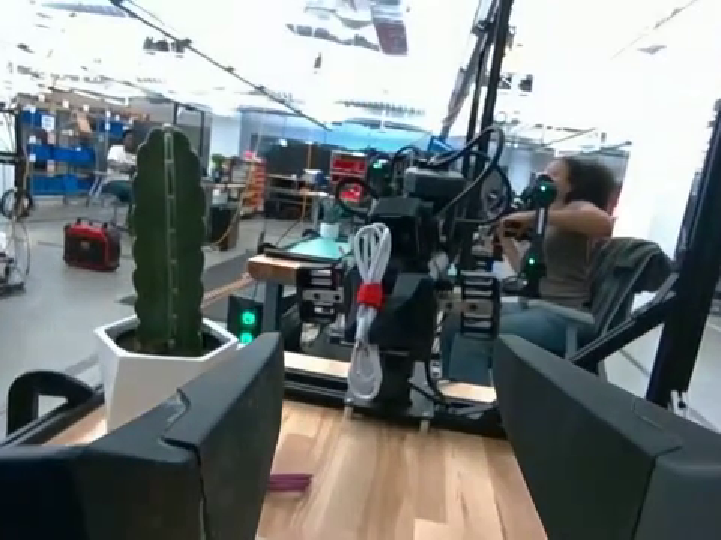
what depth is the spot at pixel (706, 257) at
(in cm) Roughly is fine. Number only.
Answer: 61
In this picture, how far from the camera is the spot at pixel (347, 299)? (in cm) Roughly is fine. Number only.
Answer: 49
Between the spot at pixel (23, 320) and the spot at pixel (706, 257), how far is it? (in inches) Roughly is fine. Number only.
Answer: 140
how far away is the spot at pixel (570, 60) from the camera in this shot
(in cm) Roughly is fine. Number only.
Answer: 460
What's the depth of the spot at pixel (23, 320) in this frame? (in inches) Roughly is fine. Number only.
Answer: 120
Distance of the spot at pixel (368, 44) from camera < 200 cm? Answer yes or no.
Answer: no
